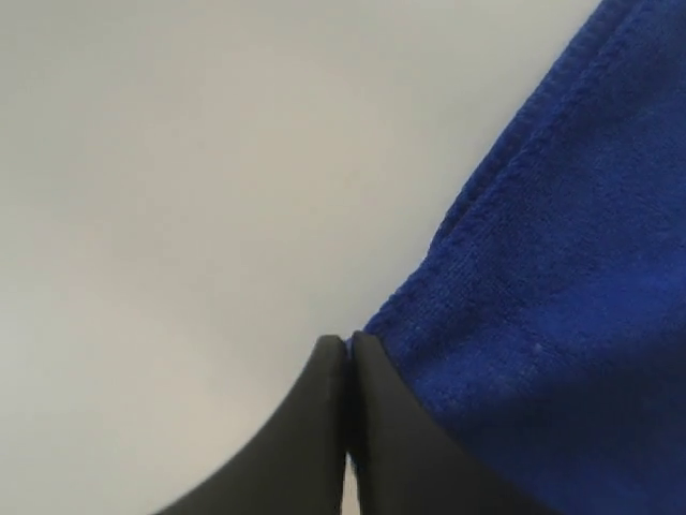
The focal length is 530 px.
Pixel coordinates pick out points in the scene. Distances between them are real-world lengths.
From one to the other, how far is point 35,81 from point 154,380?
102 mm

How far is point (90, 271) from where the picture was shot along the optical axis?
0.536 ft

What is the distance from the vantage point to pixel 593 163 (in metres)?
0.152

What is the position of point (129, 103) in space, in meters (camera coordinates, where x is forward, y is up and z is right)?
(0.168, 0.041, -0.067)

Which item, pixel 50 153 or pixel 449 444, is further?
pixel 50 153

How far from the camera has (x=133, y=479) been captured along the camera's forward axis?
157 millimetres

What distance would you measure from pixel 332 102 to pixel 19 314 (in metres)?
0.116

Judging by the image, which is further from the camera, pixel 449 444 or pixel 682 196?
pixel 682 196

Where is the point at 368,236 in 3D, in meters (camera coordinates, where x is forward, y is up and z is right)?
(0.160, -0.001, 0.008)

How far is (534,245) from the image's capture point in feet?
0.493

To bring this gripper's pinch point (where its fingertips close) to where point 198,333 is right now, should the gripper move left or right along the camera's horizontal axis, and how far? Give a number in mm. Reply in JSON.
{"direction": "left", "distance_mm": 45}

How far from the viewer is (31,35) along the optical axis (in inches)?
6.76

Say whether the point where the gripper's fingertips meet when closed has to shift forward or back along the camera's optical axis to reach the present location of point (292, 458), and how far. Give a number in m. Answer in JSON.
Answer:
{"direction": "back", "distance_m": 0.048}

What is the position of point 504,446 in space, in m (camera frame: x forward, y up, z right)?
(0.147, -0.059, 0.045)

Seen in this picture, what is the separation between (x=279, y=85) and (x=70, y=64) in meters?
0.068

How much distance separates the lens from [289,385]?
157mm

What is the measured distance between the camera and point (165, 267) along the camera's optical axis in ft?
0.532

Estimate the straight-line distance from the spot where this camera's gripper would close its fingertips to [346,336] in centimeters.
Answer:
3.8

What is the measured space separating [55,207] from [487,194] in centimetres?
13.2

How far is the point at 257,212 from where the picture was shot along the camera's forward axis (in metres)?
0.162

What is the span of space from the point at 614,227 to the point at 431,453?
0.105 metres

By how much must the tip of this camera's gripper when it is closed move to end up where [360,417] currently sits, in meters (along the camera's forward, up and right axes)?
(-0.031, 0.001, 0.002)

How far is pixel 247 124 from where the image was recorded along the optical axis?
0.165m

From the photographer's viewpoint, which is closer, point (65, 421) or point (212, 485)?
point (212, 485)

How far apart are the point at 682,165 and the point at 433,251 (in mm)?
73
